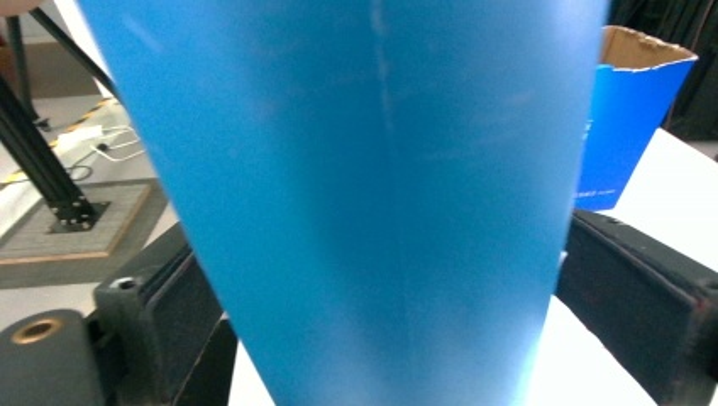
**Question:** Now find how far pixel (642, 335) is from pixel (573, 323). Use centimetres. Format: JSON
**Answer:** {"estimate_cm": 26.4}

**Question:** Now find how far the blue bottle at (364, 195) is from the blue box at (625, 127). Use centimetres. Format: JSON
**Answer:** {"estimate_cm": 37.9}

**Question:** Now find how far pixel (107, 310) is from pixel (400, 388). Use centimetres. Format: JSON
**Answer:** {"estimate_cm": 5.2}

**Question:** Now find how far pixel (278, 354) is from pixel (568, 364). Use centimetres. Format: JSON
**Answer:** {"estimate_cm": 28.0}

